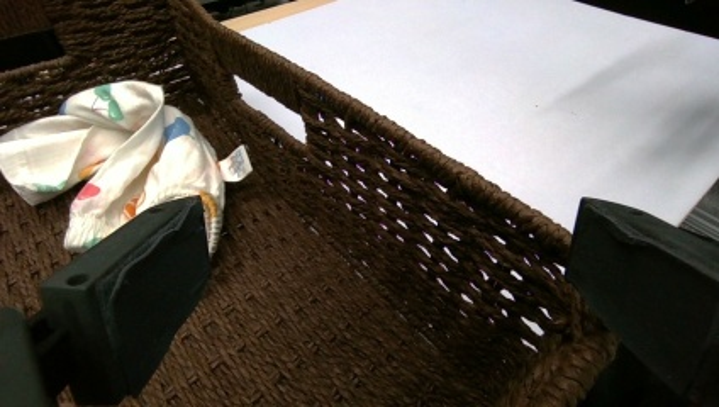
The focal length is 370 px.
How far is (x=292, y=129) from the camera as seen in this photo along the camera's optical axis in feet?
1.09

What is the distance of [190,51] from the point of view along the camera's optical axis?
307mm

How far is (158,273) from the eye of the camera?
70 mm

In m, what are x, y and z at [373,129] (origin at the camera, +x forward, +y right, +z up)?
(0.148, 0.006, 0.030)

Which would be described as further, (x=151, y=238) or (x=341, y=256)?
(x=341, y=256)

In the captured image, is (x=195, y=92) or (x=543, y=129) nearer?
(x=543, y=129)

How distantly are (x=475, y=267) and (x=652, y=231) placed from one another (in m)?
0.07

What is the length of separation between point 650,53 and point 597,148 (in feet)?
0.74

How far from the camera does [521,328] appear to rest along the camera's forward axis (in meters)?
0.14

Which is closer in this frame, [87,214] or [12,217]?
[87,214]

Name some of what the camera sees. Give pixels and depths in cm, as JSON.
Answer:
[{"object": "cloth", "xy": [128, 144], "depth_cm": 24.3}]

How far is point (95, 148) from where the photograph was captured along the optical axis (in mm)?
284

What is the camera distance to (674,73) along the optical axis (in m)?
0.41

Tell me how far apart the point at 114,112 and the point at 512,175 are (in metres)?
0.31

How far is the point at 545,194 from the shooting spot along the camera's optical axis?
28.1 cm

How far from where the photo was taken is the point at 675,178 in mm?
294

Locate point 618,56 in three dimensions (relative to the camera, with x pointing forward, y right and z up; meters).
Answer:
(0.432, 0.306, 0.174)

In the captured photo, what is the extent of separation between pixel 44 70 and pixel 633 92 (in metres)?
0.54
